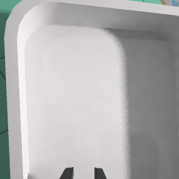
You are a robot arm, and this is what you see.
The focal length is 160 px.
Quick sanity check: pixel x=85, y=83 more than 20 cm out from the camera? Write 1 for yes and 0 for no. 0
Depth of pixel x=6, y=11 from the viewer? Approx. 13 cm.
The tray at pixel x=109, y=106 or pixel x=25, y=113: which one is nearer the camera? Pixel x=25, y=113.
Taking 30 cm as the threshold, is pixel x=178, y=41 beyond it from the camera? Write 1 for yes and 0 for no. 0
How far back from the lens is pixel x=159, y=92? Approx. 16 cm.
